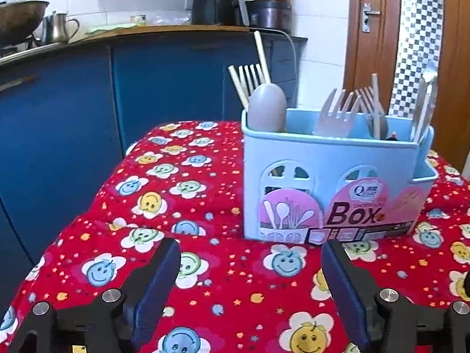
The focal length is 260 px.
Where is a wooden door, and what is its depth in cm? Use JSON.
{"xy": [417, 23], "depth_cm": 106.8}
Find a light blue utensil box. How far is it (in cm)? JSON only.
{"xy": [338, 181], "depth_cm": 20.1}
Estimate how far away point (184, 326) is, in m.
0.16
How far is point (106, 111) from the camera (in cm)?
59.9
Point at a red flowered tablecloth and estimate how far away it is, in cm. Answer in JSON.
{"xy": [225, 291], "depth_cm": 18.5}
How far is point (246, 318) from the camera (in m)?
0.17
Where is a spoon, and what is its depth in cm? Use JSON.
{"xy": [268, 106], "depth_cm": 17.4}
